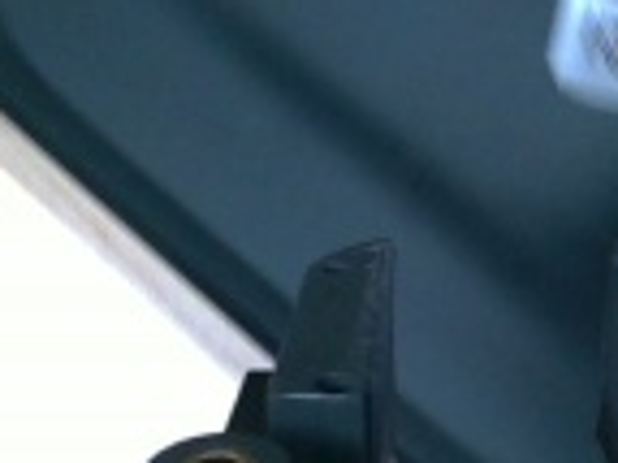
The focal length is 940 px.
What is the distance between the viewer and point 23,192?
0.834ft

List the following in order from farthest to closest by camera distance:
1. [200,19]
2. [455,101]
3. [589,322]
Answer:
[200,19], [455,101], [589,322]

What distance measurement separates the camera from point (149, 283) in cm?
23.9

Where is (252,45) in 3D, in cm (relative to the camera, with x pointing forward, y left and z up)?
(24.6, 1.3, 4.7)

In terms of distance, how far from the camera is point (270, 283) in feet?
0.756

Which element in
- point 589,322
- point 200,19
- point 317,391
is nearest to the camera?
point 317,391

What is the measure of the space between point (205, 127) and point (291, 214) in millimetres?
33

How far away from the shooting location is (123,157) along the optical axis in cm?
24.8

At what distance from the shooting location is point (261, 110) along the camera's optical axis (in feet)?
0.792

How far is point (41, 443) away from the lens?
9.29 inches

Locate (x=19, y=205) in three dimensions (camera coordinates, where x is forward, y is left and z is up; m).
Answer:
(0.254, 0.074, 0.006)

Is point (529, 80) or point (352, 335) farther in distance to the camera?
point (529, 80)

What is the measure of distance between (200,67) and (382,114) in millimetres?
50

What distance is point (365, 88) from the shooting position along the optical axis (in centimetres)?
23.6

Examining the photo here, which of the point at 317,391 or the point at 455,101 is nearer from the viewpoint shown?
the point at 317,391

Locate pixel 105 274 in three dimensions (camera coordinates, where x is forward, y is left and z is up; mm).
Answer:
(243, 50, -11)

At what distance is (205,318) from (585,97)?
106mm

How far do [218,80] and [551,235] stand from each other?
0.093 metres

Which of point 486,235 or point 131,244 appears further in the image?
point 131,244

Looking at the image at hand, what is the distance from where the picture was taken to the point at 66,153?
9.89 inches

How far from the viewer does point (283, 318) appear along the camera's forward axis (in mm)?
227

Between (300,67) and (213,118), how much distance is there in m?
0.025

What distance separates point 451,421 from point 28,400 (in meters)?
0.105
